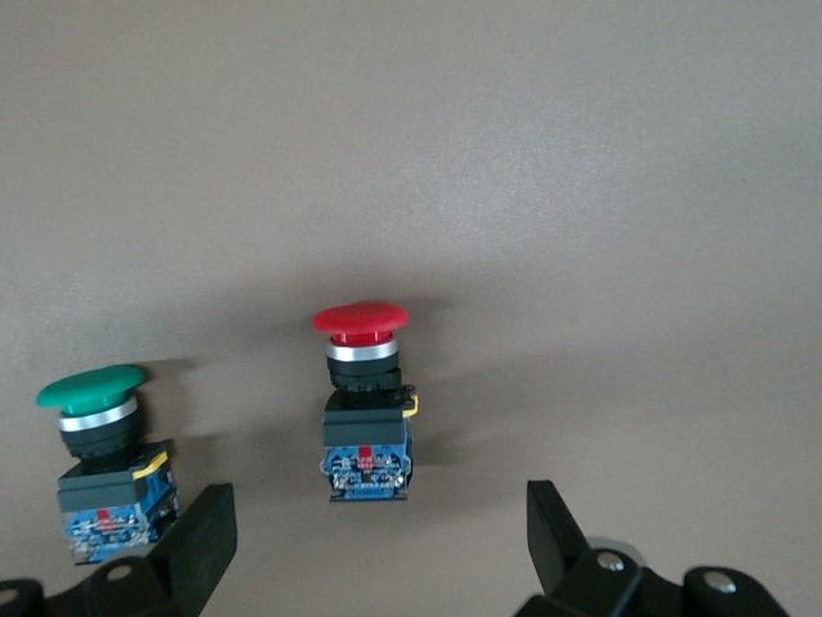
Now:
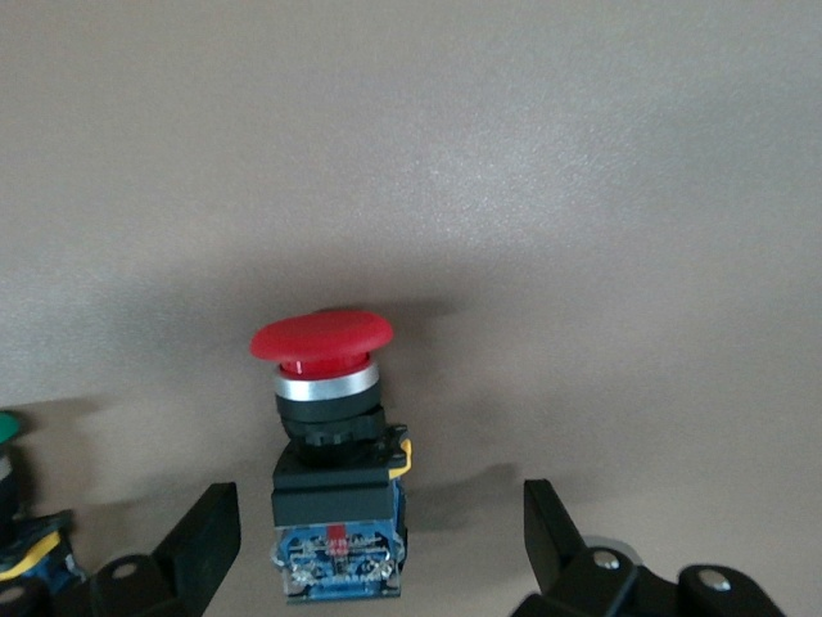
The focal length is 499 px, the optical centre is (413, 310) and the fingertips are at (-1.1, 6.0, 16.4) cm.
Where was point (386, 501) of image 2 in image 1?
[400, 432]
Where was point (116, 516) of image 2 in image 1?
[203, 445]
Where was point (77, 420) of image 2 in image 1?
[179, 375]
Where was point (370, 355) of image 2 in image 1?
[392, 332]
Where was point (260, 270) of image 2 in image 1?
[315, 272]
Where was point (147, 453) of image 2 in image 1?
[228, 399]
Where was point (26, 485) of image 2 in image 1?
[143, 419]
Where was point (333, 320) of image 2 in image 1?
[367, 308]
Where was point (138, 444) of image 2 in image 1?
[222, 393]
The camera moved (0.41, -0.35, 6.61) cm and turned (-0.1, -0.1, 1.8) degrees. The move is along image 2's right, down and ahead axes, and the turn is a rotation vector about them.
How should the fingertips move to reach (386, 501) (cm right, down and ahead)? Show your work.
Match in image 1: (400, 432)
Lens distortion: small
With the camera's turn undone = (400, 432) rotated by (0.1, 0.1, -1.8) degrees = (405, 431)
Shift in y = 431 - 501 = -70 px
Pixels from centre = 431 - 310 = 121 px
Depth = (focal length × move down - pixels from centre × move ahead) / shift = (499 × (-0.35) - 121 × 6.61) / (-70) = (-174.65 - 799.81) / (-70) = -974.46 / (-70) = 13.9 cm
Right of the camera = (x - centre x) × depth / focal length = (386 - 413) × 13.9 / 499 = -0.8 cm
Down from the camera = (y - centre y) × depth / focal length = (501 - 310) × 13.9 / 499 = 5.3 cm
Offset = (right, down, depth) - fingertips = (-0.8, 5.3, 13.9) - (-1.1, 6.0, 16.4) = (0.3, -0.7, -2.5) cm
Would closing now pinch that exact spot? yes
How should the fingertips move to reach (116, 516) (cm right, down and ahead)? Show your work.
Match in image 1: (203, 445)
Lens distortion: small
With the camera's turn undone = (203, 445) rotated by (0.1, 0.1, -1.8) degrees = (208, 450)
Shift in x = 208 - 116 = 92 px
Pixels from centre = 208 - 413 = -205 px
Depth = (focal length × move right - pixels from centre × move ahead) / shift = (499 × 0.41 - (-205) × 6.61) / 92 = (204.59 - (-1355.05)) / 92 = 1559.64 / 92 = 17.0 cm
Right of the camera ≈ -10.3 cm
Down from the camera ≈ 7.1 cm
Offset = (right, down, depth) - fingertips = (-10.3, 7.1, 17.0) - (-1.1, 6.0, 16.4) = (-9.2, 1.1, 0.6) cm
Would closing now pinch that exact spot? no
